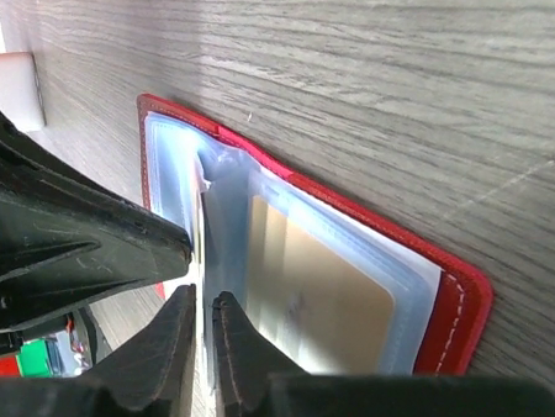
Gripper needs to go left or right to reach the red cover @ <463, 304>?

Right.

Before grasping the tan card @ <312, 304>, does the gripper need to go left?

Nope.

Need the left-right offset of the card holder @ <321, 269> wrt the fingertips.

32 mm right.

